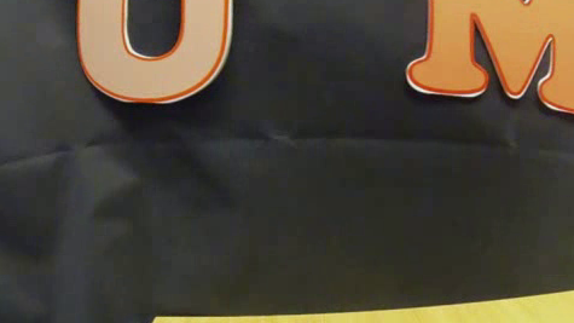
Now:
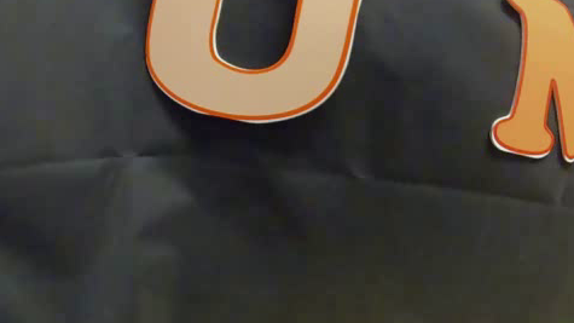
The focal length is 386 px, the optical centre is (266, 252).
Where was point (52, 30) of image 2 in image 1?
[0, 52]
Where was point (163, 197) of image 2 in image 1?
[112, 180]
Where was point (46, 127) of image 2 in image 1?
[6, 133]
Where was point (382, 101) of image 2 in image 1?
[283, 63]
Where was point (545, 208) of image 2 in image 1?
[496, 152]
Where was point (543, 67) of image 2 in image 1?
[457, 2]
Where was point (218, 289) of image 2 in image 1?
[169, 259]
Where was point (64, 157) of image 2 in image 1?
[24, 156]
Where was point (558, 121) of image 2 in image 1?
[490, 56]
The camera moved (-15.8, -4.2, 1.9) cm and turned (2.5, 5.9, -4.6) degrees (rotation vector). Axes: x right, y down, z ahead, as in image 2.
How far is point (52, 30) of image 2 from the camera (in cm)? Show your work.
Same point in image 1: (0, 52)
Lens distortion: too large to triangulate
Depth by eye ≈ 41.1 cm
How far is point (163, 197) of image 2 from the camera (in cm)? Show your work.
Same point in image 1: (112, 180)
Lens distortion: too large to triangulate
Depth by eye ≈ 54.2 cm
